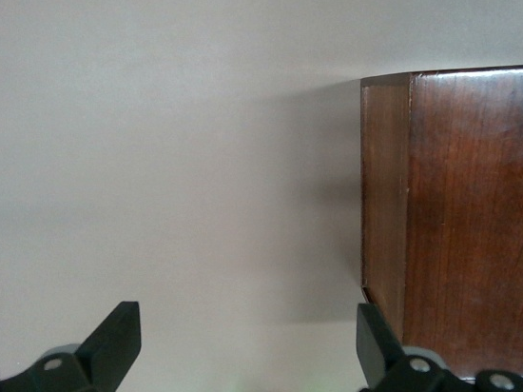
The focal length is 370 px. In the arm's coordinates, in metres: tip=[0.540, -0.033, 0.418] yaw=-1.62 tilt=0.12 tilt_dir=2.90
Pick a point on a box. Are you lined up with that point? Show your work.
Box: pixel (477, 218)
Where the gripper would land: (270, 167)
Error right in the image ≈ 0.215 m
Error up in the image ≈ -0.019 m
Image right, in the arm's axes = (cos(yaw), sin(yaw)) = (cos(-1.62), sin(-1.62)) = (-0.049, -0.999)
Image up, in the arm's axes = (-sin(yaw), cos(yaw)) = (0.999, -0.049)
Move = error right * image right + error up * image up = 0.215 * (-0.049, -0.999) + (-0.019) * (0.999, -0.049) = (-0.030, -0.214) m
Target = tip + move = (0.540, -0.033) + (-0.030, -0.214) = (0.510, -0.247) m
Length of the move = sqrt((-0.030)^2 + (-0.214)^2) = 0.216 m
Lined up (within 0.02 m)? 0.216 >= 0.02, so no
